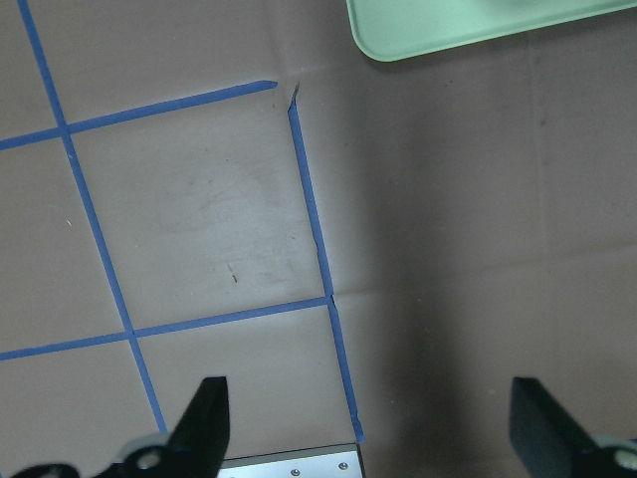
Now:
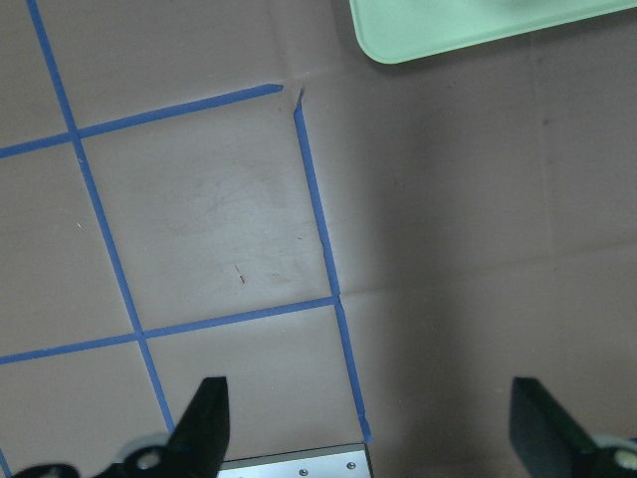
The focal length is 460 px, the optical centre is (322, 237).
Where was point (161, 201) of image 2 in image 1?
[153, 199]
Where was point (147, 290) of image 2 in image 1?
[138, 288]
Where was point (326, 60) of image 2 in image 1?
[322, 57]
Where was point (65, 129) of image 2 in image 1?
[54, 125]
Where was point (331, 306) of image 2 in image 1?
[325, 306]
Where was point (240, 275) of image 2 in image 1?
[232, 274]
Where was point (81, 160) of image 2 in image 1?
[70, 156]
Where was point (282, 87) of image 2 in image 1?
[276, 83]
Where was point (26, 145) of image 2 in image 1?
[14, 141]
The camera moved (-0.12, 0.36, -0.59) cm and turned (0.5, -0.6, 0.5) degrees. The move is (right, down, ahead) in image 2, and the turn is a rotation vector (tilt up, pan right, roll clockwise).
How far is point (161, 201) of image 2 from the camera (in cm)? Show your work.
In image 1: (153, 199)
Lens distortion: small
With the camera's turn undone = (153, 199) rotated by (-0.5, 0.6, -0.5) degrees = (158, 205)
Shift in y = 205 - 201 = 4 px, too small to triangulate
Depth: about 50.5 cm
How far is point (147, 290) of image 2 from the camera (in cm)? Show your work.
In image 1: (138, 288)
Lens distortion: small
With the camera's turn undone = (138, 288) rotated by (-0.5, 0.6, -0.5) degrees = (144, 293)
Shift in x = 144 - 147 = -3 px, too small to triangulate
Depth: about 53.3 cm
